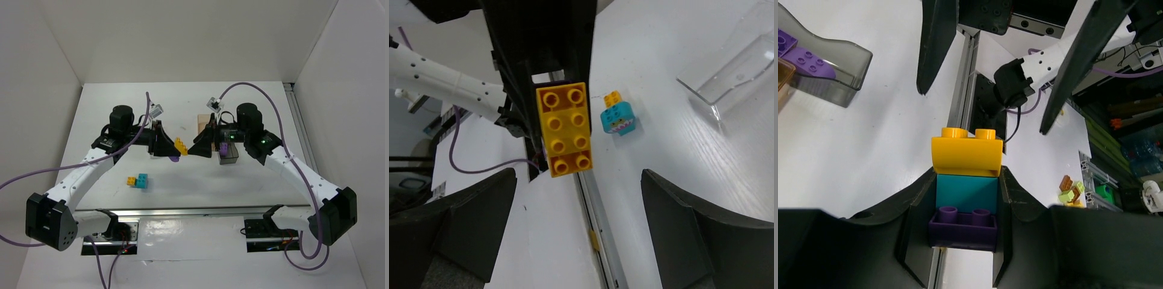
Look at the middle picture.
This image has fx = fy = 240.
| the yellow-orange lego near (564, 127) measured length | 62 mm. |
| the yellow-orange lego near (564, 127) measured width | 32 mm. |
